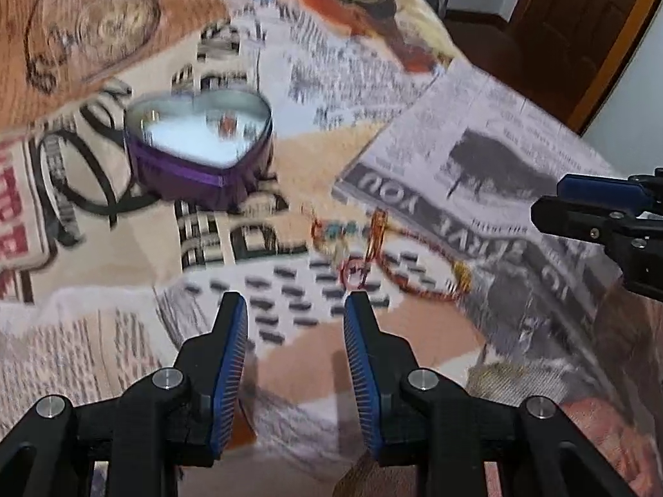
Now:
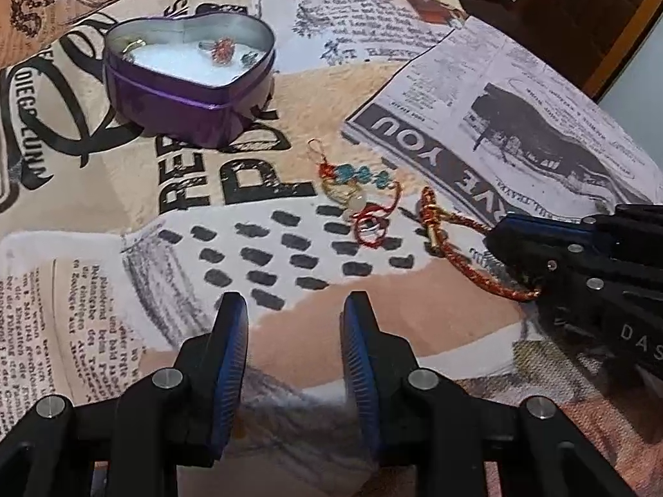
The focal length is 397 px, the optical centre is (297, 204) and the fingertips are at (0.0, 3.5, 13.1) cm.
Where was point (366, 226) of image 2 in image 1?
[350, 273]
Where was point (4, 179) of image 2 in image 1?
[43, 239]
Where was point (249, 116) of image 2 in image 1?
[252, 179]
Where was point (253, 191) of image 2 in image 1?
[258, 251]
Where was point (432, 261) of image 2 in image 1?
[404, 300]
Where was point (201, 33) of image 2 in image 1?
[207, 105]
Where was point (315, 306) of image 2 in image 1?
[309, 340]
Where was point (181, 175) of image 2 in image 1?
[198, 238]
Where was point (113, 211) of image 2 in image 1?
[143, 269]
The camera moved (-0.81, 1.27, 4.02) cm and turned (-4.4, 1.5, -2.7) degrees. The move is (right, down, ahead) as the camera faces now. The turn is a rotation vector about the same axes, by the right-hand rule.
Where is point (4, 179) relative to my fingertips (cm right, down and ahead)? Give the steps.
In image 1: (43, 239)
Lens distortion: too large to triangulate
Estimated depth ≈ 18.3 cm
Right of the camera ≈ -17.0 cm
Down from the camera ≈ -1.5 cm
From the fingertips = (right, down, depth) − fingertips = (-17.0, -1.5, 18.3) − (0.0, 3.5, 13.1) = (-17.0, -5.0, 5.2) cm
Would the fingertips close on that exact spot? no
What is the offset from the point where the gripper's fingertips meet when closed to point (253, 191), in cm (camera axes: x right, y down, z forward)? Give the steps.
In image 1: (258, 251)
Lens distortion: small
Without the rotation = (258, 251) rotated by (4.4, -1.5, 2.7) degrees = (246, 218)
Disparity in y = 218 − 191 = 27 px
Pixels from centre = 218 − 204 = 14 px
Depth = (focal length × move down − pixels from centre × move ahead) ÷ disparity = (397 × 1.27 − 14 × 4.02) ÷ 27 = (504.19 − 56.28) ÷ 27 = 447.91 ÷ 27 = 16.6 cm
Right of the camera = (x − centre x) × depth ÷ focal length = (253 − 297) × 16.6 ÷ 397 = -1.8 cm
Down from the camera = (y − centre y) × depth ÷ focal length = (191 − 204) × 16.6 ÷ 397 = -0.5 cm
From the fingertips = (right, down, depth) − fingertips = (-1.8, -0.5, 16.6) − (0.0, 3.5, 13.1) = (-1.8, -4.0, 3.5) cm
Would the fingertips close on that exact spot? no
